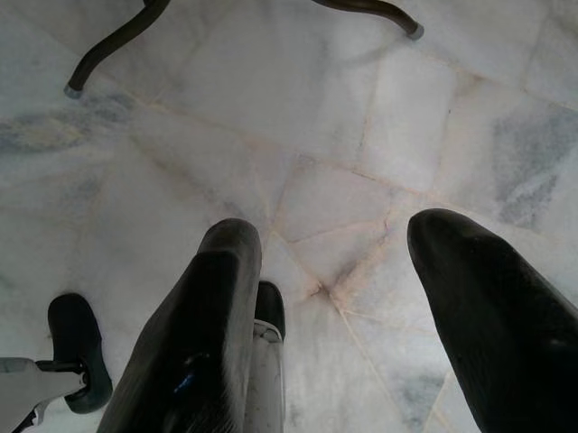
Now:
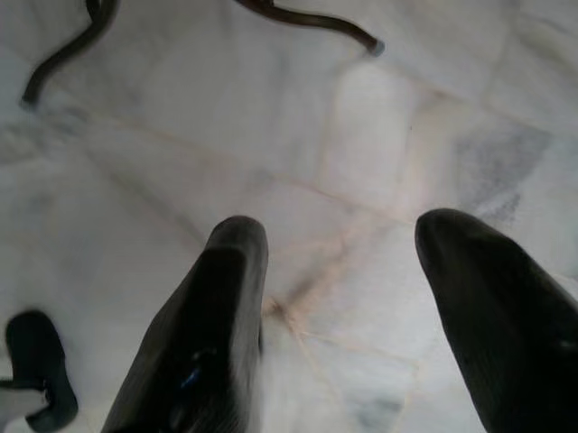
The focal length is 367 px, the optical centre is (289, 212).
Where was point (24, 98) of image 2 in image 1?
[70, 87]
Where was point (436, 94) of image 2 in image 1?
[474, 77]
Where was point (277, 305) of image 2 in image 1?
[322, 285]
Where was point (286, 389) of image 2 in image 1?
[333, 366]
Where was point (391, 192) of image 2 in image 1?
[431, 175]
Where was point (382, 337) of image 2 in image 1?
[424, 316]
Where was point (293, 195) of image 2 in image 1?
[336, 178]
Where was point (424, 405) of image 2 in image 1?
hidden
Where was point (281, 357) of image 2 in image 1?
[327, 336]
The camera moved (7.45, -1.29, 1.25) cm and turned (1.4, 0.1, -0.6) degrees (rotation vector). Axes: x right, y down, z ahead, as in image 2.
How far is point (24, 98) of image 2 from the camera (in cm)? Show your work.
Match in image 1: (70, 87)
Lens distortion: small
With the camera's turn undone = (70, 87) rotated by (-1.4, -0.1, 0.6) degrees = (72, 95)
Parallax in x = 72 - 24 = 48 px
Pixels from centre = 72 - 289 = -217 px
Depth = (focal length × move right - pixels from centre × move ahead) / parallax = (367 × 7.45 - (-217) × 1.25) / 48 = (2734.15 - (-271.25)) / 48 = 3005.4 / 48 = 62.6 cm
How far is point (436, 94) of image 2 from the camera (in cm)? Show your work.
Match in image 1: (474, 77)
Lens distortion: small
With the camera's turn undone = (474, 77) rotated by (-1.4, -0.1, 0.6) degrees = (473, 89)
Parallax in x = 473 - 436 = 37 px
Pixels from centre = 473 - 289 = 184 px
Depth = (focal length × move right - pixels from centre × move ahead) / parallax = (367 × 7.45 - 184 × 1.25) / 37 = (2734.15 - 230) / 37 = 2504.15 / 37 = 67.7 cm
